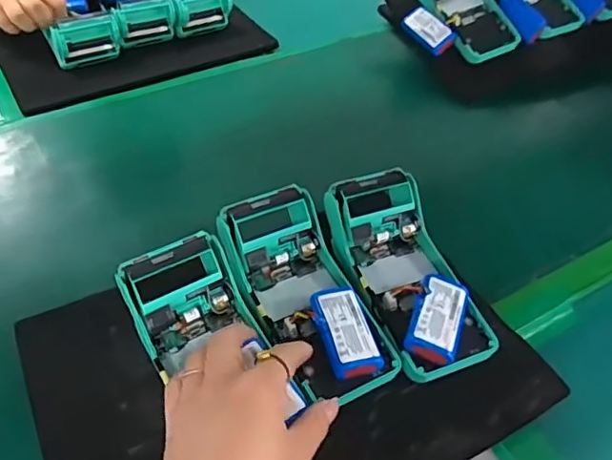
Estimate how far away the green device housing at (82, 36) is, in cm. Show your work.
Endpoints: (50, 48), (119, 31)
Real size: about 8.8 cm
Size in the image = sqrt((119 - 50)^2 + (48 - 31)^2) = 71 px
Focal length: about 550 px
Depth = focal length * real size / size in the image = 550 * 8.8 / 71 = 68.2 cm
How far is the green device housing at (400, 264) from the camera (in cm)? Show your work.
Endpoints: (352, 177), (454, 372)
Real size: about 17.4 cm
Size in the image = sqrt((454 - 352)^2 + (372 - 177)^2) = 220 px
Depth = focal length * real size / size in the image = 550 * 17.4 / 220 = 43.5 cm
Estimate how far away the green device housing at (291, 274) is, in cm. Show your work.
Endpoints: (249, 197), (359, 396)
Real size: about 17.4 cm
Size in the image = sqrt((359 - 249)^2 + (396 - 197)^2) = 227 px
Depth = focal length * real size / size in the image = 550 * 17.4 / 227 = 42.2 cm
